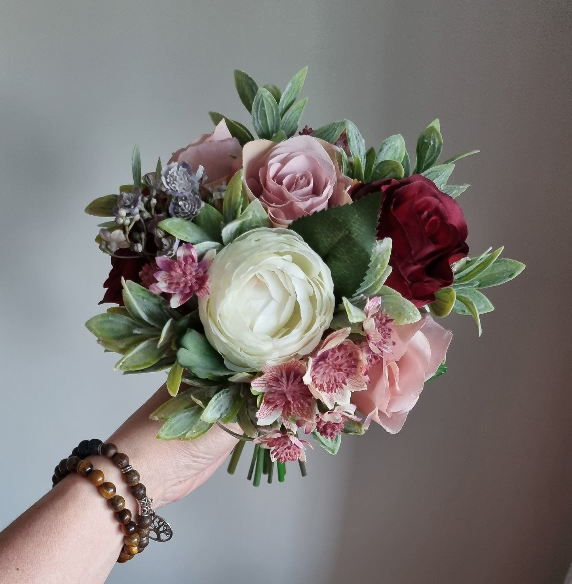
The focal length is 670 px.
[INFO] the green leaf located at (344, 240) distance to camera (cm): 31
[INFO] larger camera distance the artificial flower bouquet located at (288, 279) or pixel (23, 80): pixel (23, 80)
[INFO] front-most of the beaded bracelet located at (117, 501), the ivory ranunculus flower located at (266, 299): ivory ranunculus flower
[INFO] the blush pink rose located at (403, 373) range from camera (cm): 34
